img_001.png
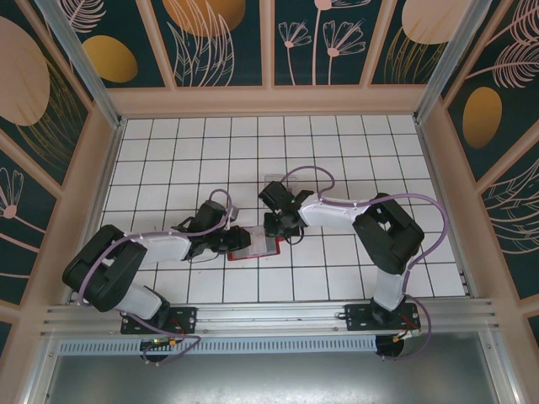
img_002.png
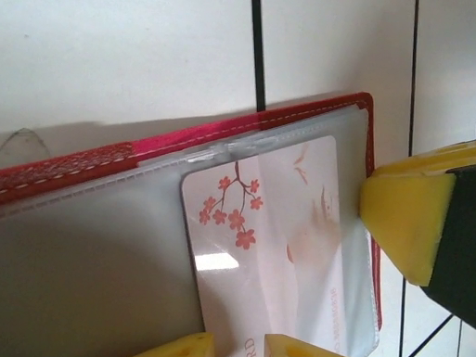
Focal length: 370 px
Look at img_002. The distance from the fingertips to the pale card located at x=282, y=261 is 3 centimeters.
